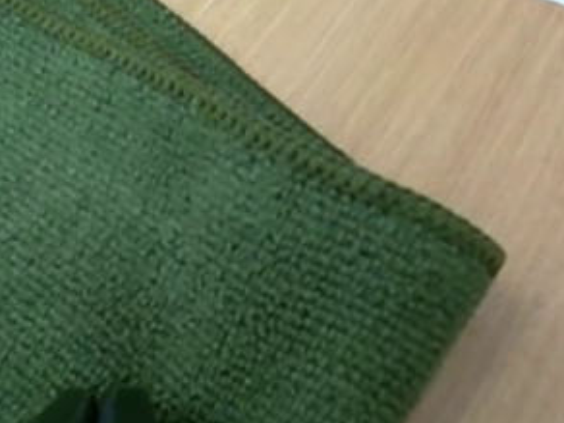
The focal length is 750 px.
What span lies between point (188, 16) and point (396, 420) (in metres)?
0.100

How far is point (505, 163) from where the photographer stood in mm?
148

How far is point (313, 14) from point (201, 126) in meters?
0.048

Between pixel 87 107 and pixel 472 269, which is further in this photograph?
pixel 87 107

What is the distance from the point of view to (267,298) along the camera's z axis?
12.0cm

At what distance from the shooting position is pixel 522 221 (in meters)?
0.142

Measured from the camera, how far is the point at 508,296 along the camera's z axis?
136 mm

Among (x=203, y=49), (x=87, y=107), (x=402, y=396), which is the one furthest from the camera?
(x=203, y=49)

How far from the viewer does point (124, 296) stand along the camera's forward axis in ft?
0.401

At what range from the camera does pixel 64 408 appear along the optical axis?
10.1cm

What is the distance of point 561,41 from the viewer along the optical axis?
160 mm

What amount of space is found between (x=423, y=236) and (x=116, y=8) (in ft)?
0.284

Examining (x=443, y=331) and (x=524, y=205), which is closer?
(x=443, y=331)

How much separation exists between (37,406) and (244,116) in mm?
60

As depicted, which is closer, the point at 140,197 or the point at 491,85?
the point at 140,197

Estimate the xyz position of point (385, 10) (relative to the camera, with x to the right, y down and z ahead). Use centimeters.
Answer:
(2.2, -4.3, 16.6)

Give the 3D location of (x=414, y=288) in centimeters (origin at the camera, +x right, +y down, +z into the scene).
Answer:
(2.0, 1.2, 11.8)

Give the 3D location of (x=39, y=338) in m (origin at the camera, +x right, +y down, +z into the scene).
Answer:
(-0.040, 0.021, 0.120)

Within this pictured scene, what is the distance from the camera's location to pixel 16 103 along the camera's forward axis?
14.0 cm

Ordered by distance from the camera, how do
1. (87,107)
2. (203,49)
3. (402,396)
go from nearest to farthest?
(402,396)
(87,107)
(203,49)

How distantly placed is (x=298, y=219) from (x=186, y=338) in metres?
0.027

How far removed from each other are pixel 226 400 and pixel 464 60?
8.8 centimetres

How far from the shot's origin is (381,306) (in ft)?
0.385
